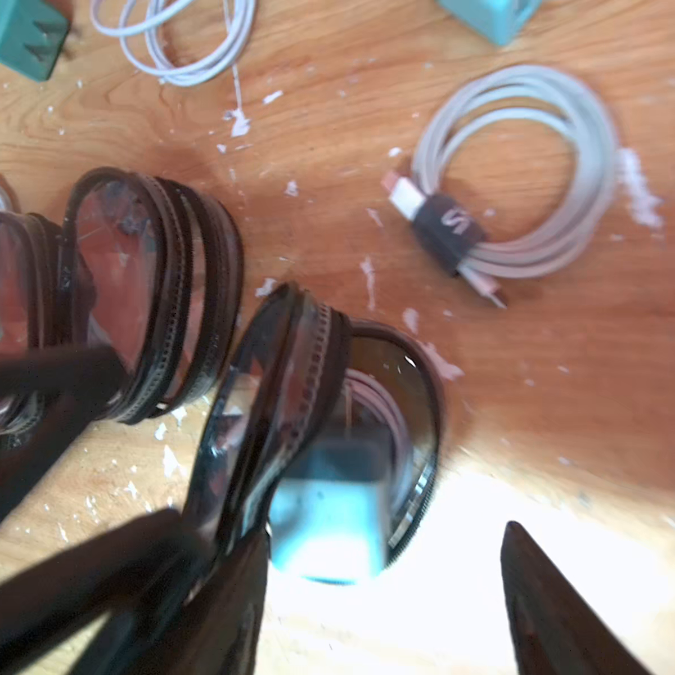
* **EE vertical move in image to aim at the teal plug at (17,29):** up
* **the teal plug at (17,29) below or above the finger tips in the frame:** above
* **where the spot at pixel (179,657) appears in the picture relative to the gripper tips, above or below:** below
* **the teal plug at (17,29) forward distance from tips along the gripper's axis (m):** 0.19
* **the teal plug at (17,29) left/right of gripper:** left
